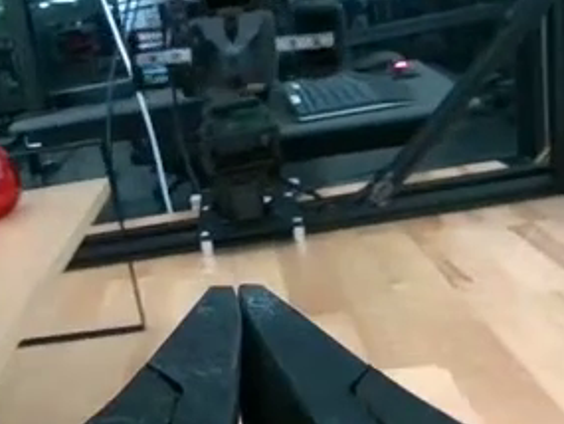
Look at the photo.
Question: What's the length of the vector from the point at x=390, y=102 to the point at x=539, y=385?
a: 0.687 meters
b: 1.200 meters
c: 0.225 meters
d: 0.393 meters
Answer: a

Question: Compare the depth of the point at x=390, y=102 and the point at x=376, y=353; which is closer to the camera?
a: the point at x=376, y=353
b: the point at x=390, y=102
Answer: a

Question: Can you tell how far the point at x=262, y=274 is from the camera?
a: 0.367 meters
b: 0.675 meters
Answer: b

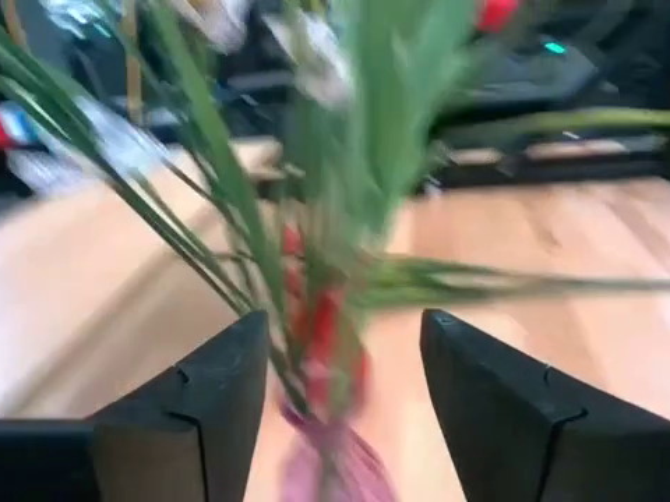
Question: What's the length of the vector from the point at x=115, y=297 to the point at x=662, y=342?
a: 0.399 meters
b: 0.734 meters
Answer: a

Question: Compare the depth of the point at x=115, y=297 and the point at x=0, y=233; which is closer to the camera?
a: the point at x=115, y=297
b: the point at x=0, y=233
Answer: a

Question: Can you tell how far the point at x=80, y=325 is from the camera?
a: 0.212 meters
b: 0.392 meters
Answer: a

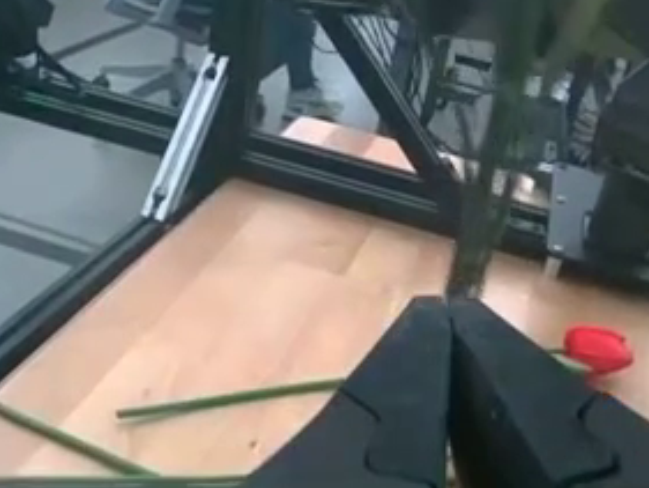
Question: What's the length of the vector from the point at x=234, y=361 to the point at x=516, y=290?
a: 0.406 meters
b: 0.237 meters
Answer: b

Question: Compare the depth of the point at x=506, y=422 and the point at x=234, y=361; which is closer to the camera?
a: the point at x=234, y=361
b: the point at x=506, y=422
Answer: b

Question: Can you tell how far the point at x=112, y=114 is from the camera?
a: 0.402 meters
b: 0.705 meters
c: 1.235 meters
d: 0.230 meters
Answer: b

